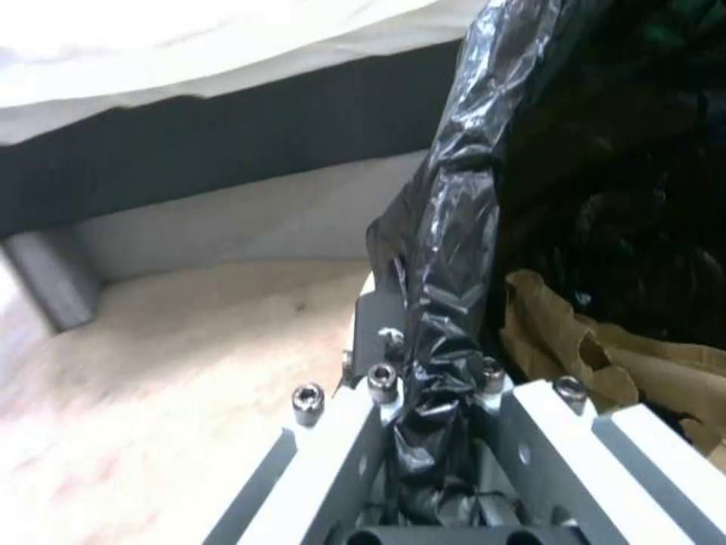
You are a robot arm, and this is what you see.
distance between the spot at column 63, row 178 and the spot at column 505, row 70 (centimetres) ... 60.3
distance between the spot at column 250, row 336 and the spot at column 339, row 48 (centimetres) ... 37.7
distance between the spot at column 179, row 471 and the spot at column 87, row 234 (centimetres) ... 39.2
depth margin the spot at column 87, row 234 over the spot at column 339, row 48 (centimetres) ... 15.4
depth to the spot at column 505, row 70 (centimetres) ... 10.3
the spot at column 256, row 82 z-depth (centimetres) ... 48.6
